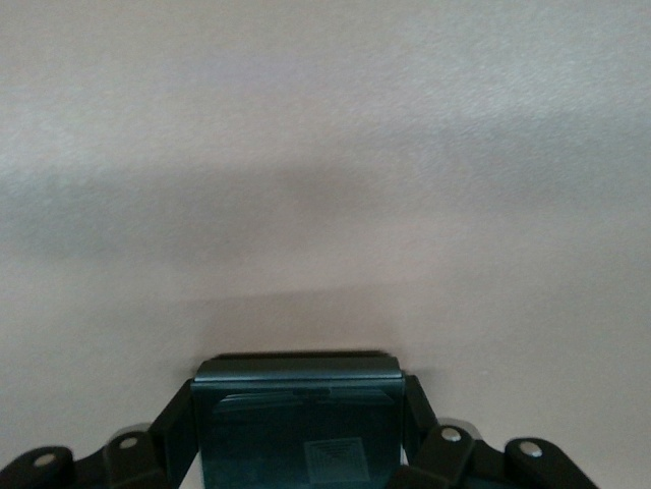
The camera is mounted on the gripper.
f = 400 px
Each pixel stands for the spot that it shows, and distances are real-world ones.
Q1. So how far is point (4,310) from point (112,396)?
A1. 4.9 centimeters

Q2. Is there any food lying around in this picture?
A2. No, there isn't any food in view.

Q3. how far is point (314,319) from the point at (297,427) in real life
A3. 3.7 centimeters

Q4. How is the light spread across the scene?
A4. The light is soft and uneven, with blurry shadow bands across the pale background.

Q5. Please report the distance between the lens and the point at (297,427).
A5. 13.4 centimeters

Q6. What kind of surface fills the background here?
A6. A plain, pale greyish-beige surface

